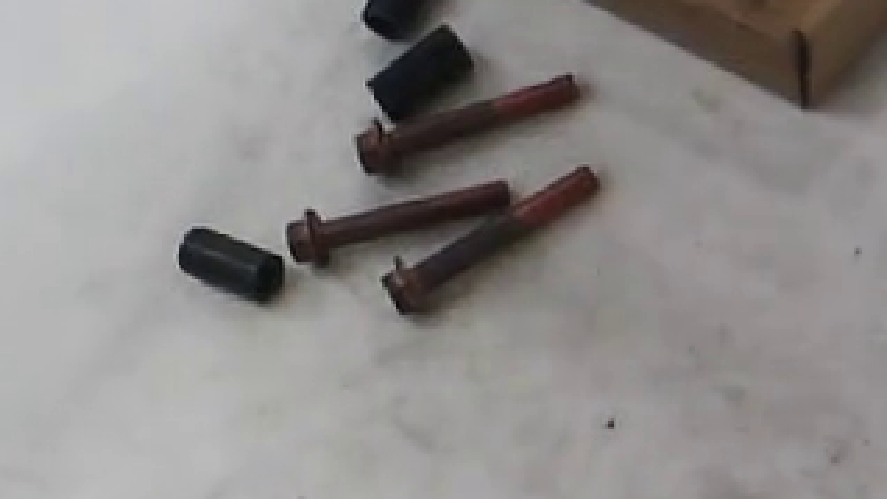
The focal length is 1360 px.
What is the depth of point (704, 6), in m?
0.397
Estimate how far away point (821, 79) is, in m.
0.400
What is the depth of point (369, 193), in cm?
46.0
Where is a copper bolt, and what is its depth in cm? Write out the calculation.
Location: (313, 235)
Edges: (287, 241), (505, 208)
Size in the image = sqrt((505 - 287)^2 + (241 - 208)^2) = 220 px
Actual size ≈ 7.1 cm
Distance from the camera = focal length * actual size / size in the image = 1360 * 7.1 / 220 = 43.9 cm
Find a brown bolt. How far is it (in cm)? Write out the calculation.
Location: (380, 149)
Edges: (361, 155), (575, 84)
Size in the image = sqrt((575 - 361)^2 + (155 - 84)^2) = 225 px
Actual size ≈ 7.2 cm
Distance from the camera = focal length * actual size / size in the image = 1360 * 7.2 / 225 = 43.5 cm
